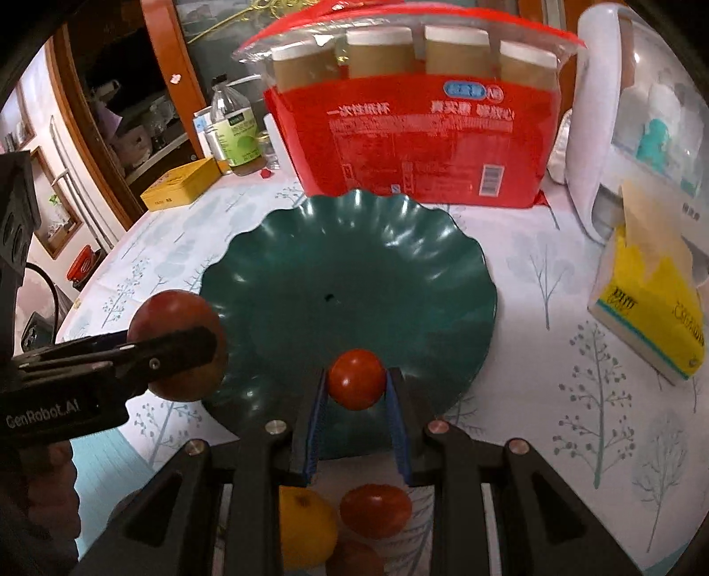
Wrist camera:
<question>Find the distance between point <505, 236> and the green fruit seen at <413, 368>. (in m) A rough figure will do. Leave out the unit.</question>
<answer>No green fruit visible</answer>
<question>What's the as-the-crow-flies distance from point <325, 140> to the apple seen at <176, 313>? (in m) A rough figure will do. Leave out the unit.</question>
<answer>0.20</answer>
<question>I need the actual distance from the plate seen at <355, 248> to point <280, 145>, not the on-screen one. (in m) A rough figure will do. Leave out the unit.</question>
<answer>0.23</answer>
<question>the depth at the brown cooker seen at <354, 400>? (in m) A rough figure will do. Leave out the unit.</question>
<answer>No brown cooker visible</answer>
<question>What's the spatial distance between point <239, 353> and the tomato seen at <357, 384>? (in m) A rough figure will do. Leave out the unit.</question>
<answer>0.12</answer>
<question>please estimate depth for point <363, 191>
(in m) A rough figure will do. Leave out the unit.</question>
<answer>0.26</answer>
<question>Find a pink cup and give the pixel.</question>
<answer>Not in view</answer>
